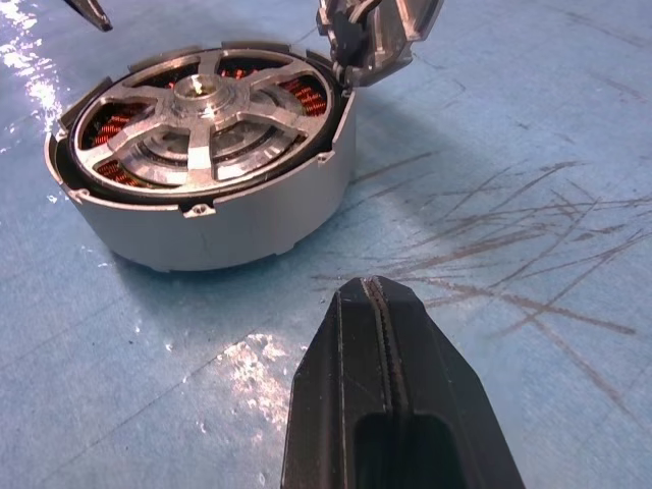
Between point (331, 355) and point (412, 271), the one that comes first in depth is point (331, 355).
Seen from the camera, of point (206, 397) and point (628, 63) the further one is point (628, 63).
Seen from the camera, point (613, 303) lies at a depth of 4.3 in.
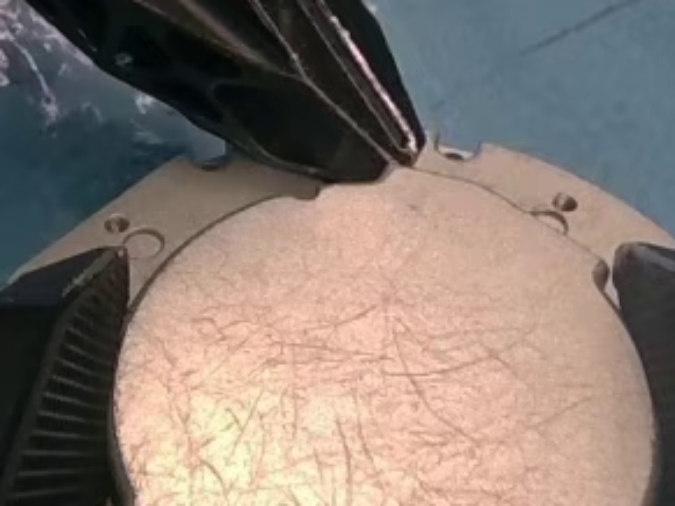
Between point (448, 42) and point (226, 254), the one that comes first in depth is point (226, 254).
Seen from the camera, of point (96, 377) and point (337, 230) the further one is point (337, 230).
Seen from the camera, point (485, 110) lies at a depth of 7.3 in.
